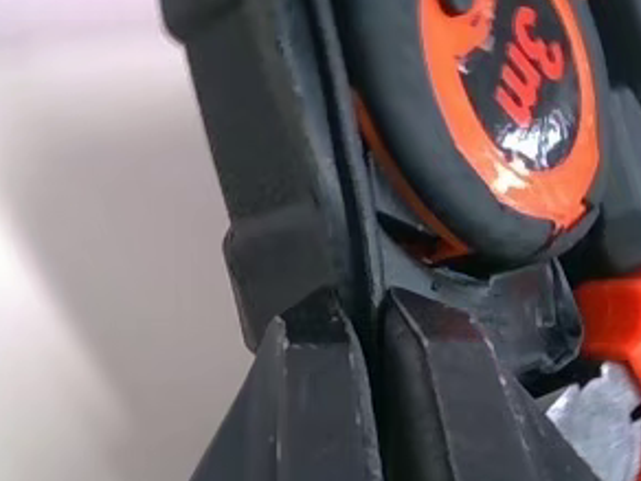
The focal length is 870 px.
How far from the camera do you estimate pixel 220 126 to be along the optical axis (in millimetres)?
105

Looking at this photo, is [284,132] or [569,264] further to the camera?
[569,264]

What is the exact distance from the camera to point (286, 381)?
75mm

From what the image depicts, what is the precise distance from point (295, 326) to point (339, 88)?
0.095ft

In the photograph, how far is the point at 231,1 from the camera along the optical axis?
3.93 inches

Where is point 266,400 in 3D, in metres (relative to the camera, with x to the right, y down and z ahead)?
(-0.005, 0.014, 0.074)

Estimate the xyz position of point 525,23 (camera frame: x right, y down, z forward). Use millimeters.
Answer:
(27, -29, 119)

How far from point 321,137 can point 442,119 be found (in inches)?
0.66

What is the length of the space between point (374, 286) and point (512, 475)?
3.3cm

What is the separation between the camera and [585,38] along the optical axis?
129mm

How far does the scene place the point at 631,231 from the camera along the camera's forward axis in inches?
5.48

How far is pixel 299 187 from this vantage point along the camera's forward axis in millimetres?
97

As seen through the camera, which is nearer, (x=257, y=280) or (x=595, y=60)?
(x=257, y=280)

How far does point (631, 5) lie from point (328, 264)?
0.08m

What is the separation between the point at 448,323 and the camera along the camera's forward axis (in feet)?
0.29

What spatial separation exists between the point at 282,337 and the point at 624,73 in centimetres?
9.2

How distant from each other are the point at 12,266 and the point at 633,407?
10.0 cm

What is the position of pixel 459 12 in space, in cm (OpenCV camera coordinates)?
(1.7, -2.8, 10.9)

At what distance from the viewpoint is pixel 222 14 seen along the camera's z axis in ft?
0.33

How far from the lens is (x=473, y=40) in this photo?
0.364ft
